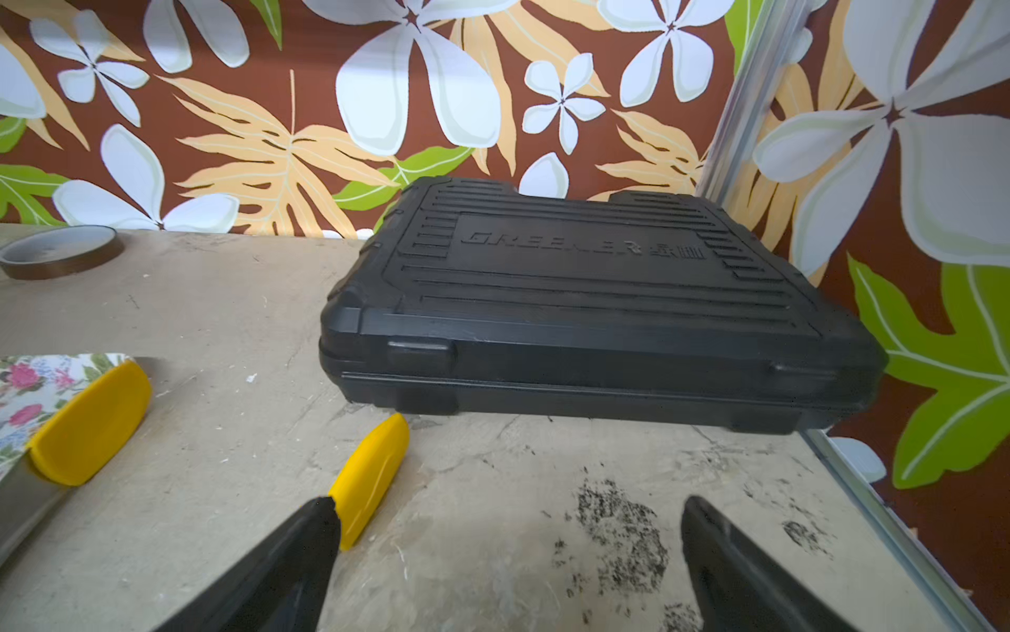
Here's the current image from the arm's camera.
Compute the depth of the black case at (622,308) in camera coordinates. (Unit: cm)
23.4 centimeters.
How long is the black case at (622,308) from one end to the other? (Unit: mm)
349 millimeters.
